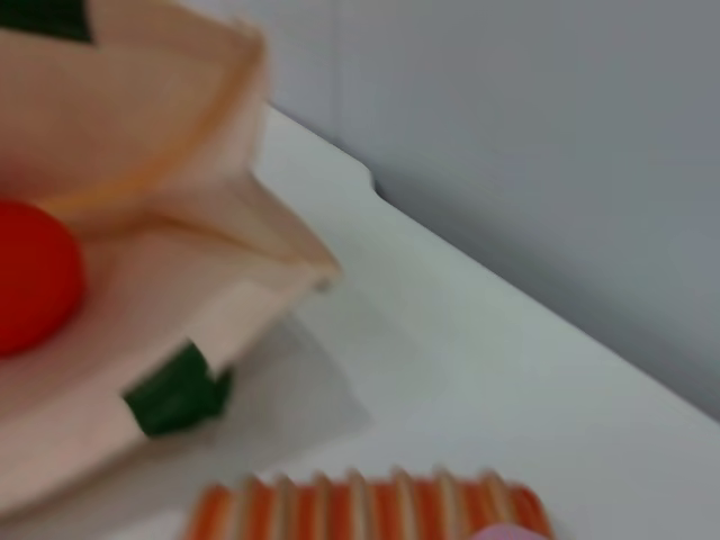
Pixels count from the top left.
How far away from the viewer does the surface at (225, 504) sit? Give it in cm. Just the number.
28.7
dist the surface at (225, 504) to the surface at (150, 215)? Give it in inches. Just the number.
8.9
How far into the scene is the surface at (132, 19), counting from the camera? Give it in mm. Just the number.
311
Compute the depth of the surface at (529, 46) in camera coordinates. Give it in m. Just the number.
0.415
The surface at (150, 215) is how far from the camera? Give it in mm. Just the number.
449
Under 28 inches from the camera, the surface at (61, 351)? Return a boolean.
True
